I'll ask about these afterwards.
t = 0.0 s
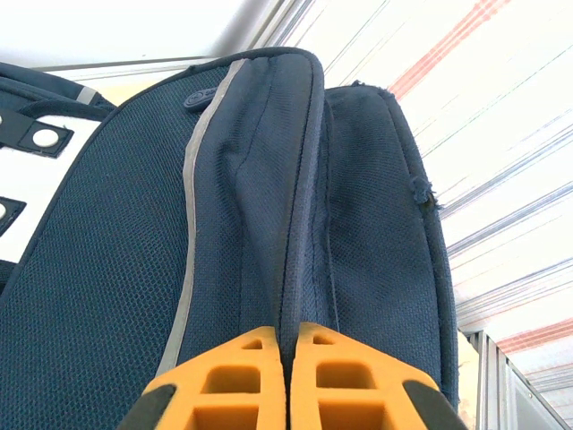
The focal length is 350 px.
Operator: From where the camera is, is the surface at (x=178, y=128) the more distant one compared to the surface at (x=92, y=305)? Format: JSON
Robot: {"estimate": true}
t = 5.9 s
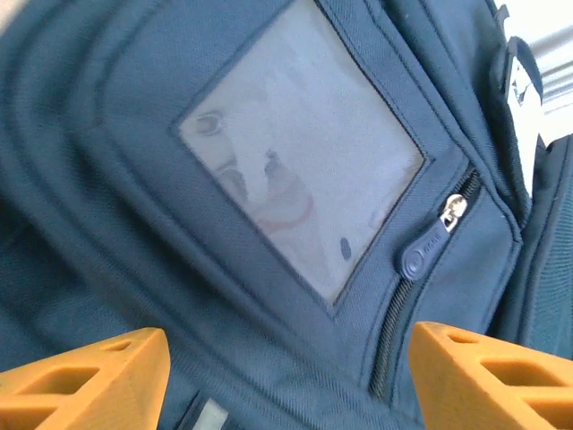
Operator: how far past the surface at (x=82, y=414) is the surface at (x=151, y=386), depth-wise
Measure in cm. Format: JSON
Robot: {"estimate_cm": 3}
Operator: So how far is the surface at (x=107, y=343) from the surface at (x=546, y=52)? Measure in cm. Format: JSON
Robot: {"estimate_cm": 81}
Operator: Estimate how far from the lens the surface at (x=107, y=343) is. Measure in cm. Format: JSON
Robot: {"estimate_cm": 8}
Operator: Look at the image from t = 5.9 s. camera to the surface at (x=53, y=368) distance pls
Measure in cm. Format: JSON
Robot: {"estimate_cm": 7}
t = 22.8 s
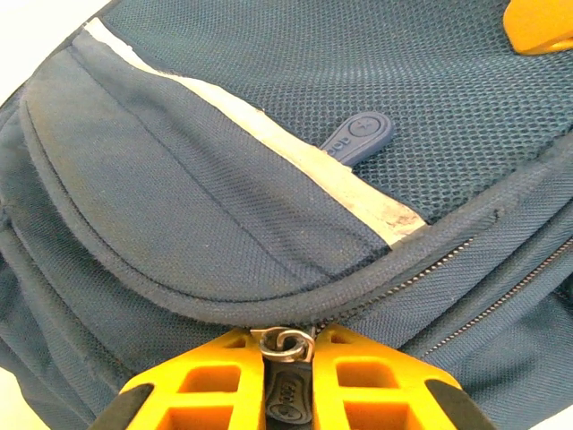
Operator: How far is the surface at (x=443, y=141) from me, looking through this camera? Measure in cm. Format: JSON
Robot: {"estimate_cm": 9}
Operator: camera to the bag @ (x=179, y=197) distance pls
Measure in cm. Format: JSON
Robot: {"estimate_cm": 10}
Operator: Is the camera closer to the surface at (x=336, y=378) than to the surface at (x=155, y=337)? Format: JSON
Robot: {"estimate": true}
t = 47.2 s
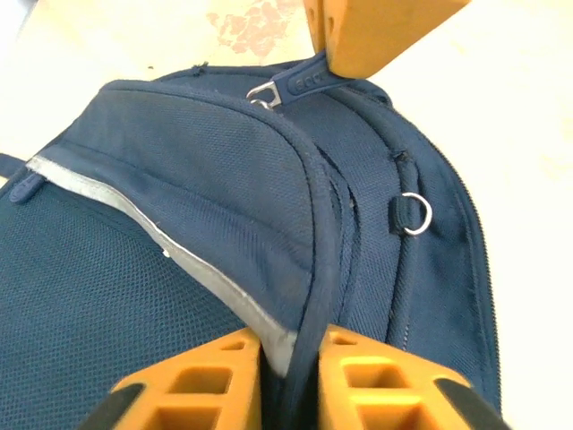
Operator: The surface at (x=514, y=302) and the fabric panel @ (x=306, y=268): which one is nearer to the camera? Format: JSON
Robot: {"estimate": "fabric panel @ (x=306, y=268)"}
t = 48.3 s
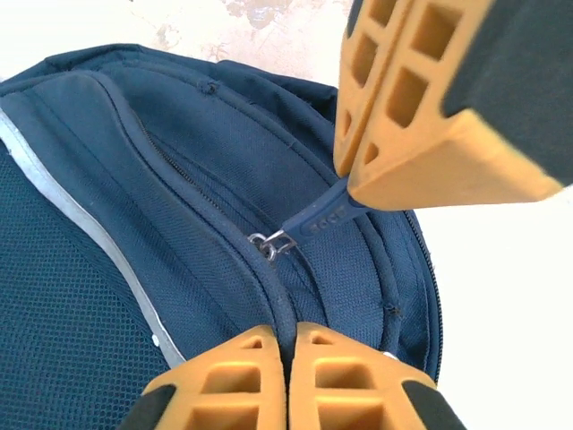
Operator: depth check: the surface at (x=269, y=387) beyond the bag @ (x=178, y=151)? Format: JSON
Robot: {"estimate": false}
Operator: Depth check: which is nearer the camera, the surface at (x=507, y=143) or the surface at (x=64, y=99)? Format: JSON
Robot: {"estimate": "surface at (x=507, y=143)"}
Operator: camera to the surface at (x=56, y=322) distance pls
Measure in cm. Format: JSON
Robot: {"estimate_cm": 13}
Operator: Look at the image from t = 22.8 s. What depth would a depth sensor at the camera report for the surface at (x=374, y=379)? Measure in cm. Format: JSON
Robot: {"estimate_cm": 7}
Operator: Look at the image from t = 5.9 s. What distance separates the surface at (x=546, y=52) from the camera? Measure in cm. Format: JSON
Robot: {"estimate_cm": 62}
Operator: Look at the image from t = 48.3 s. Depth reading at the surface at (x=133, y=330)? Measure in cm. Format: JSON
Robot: {"estimate_cm": 12}
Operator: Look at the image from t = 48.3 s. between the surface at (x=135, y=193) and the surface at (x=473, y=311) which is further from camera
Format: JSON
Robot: {"estimate": "surface at (x=473, y=311)"}
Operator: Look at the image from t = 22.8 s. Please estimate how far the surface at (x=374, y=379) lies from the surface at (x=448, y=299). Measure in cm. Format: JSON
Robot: {"estimate_cm": 3}
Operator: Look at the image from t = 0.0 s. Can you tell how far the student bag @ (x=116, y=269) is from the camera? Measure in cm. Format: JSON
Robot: {"estimate_cm": 15}
